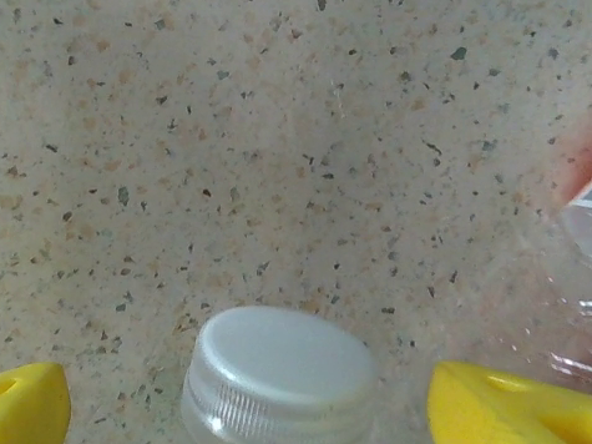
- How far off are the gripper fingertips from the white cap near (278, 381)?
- roughly 6 millimeters
